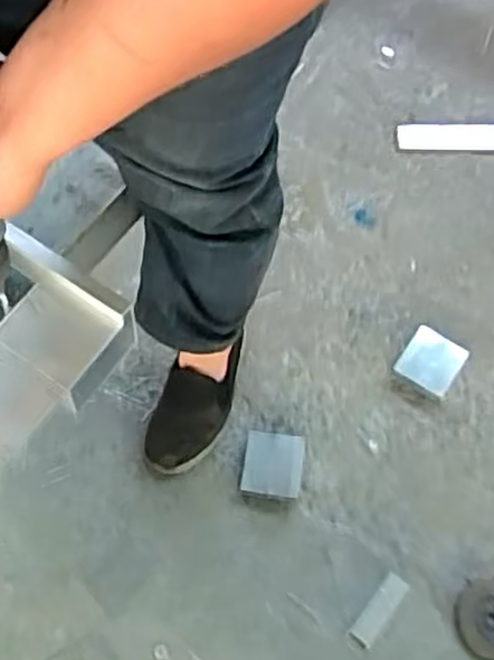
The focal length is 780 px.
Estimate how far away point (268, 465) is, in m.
1.128
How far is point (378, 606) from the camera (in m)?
1.040
